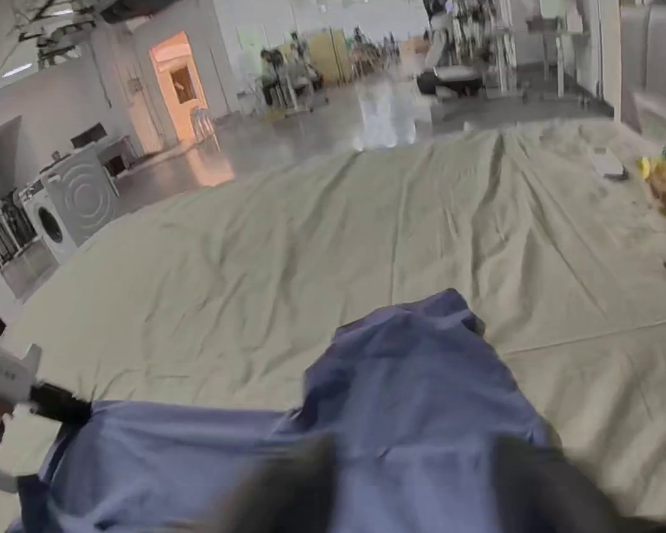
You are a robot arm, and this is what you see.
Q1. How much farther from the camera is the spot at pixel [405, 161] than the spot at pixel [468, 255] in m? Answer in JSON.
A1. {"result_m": 0.351}

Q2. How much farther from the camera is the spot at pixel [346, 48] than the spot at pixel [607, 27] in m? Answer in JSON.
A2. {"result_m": 4.316}

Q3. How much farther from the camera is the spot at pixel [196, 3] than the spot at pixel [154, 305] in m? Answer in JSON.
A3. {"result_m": 5.027}

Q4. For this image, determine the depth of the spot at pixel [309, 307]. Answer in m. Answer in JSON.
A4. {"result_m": 0.463}

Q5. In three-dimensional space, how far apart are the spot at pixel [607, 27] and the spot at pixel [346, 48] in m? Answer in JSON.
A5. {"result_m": 5.244}

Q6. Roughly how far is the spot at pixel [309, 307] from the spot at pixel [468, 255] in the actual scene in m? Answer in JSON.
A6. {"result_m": 0.220}

